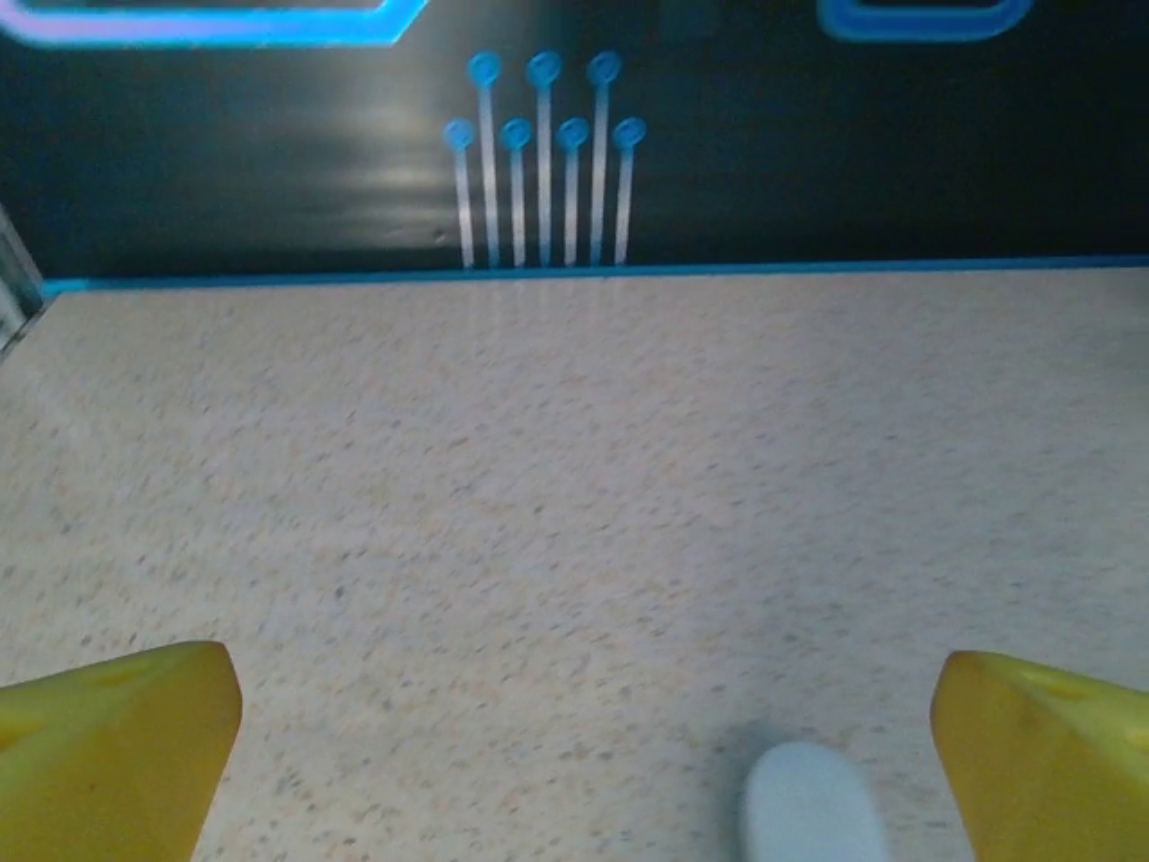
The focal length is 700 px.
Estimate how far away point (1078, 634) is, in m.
0.290
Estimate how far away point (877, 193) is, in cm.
50.1
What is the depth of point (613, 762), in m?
0.249
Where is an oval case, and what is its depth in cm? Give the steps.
Pixel: (812, 810)
Endpoints: (740, 801), (875, 801)
Span in the image = 875 - 740 = 135 px
Real span ~ 4.2 cm
Depth = focal length * real span / span in the image = 700 * 4.2 / 135 = 21.8 cm
